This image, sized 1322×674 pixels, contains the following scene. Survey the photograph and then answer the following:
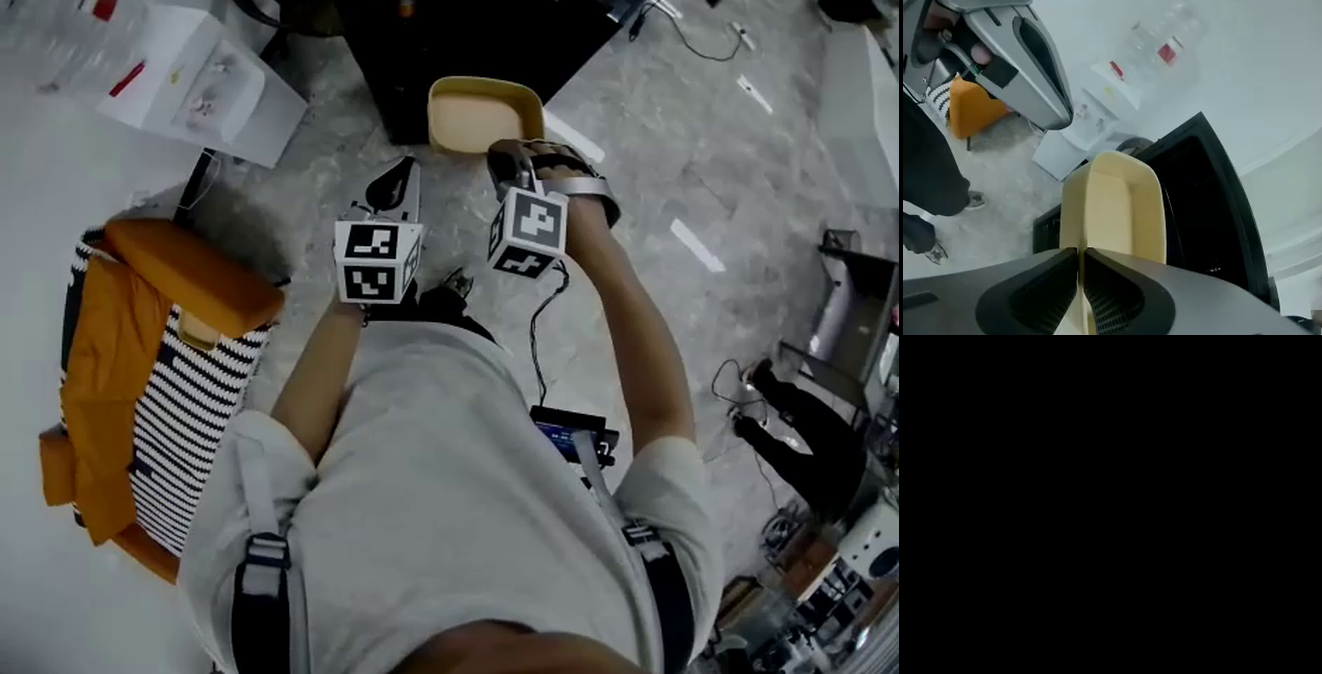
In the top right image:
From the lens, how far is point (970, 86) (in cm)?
48.0

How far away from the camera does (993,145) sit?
3.044 ft

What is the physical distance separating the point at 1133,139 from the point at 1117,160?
953mm

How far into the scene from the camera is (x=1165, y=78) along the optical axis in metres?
0.85

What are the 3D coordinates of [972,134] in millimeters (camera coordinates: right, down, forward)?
(-849, -214, 723)

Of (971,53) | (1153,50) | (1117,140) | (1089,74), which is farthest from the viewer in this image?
(1117,140)

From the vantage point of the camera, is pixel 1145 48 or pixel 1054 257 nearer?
pixel 1054 257

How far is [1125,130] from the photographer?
113.9 centimetres

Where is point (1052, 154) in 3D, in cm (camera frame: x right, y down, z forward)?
(-40.6, -9.4, 101.3)

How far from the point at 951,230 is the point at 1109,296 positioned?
1007mm

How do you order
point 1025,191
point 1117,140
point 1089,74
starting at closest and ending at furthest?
point 1089,74
point 1025,191
point 1117,140

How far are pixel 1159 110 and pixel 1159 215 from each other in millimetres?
953

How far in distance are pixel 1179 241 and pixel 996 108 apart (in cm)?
112.5

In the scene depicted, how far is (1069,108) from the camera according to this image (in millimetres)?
124

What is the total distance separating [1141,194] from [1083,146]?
2.506ft

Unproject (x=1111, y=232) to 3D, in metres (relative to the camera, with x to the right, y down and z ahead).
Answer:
(0.001, 0.070, 0.164)

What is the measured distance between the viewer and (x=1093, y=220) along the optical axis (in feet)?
0.50

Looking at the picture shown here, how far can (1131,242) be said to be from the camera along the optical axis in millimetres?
176

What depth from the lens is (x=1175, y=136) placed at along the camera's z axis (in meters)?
0.34

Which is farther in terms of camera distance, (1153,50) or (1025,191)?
(1025,191)

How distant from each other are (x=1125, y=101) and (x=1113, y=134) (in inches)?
19.26

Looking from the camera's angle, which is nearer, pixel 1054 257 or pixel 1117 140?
pixel 1054 257

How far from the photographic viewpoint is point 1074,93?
0.73 metres
